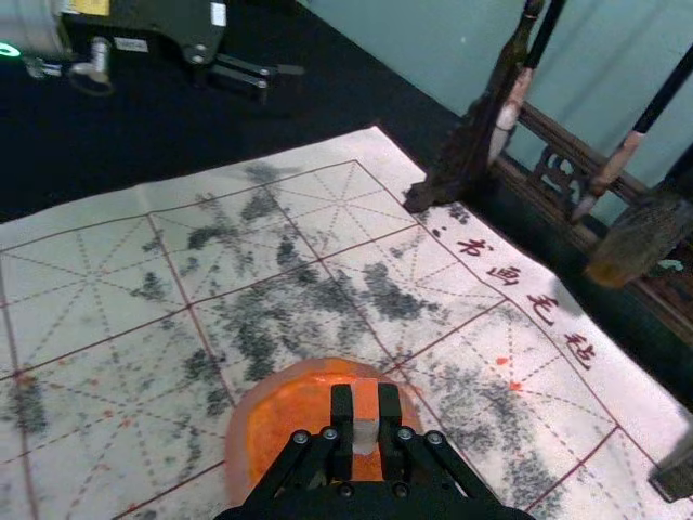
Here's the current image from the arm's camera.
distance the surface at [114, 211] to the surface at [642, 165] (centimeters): 42.4
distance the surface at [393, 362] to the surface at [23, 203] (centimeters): 30.2
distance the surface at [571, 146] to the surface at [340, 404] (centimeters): 22.7
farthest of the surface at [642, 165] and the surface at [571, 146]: surface at [642, 165]
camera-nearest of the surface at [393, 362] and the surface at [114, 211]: surface at [393, 362]
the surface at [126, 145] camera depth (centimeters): 38.3
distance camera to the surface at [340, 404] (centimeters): 15.3
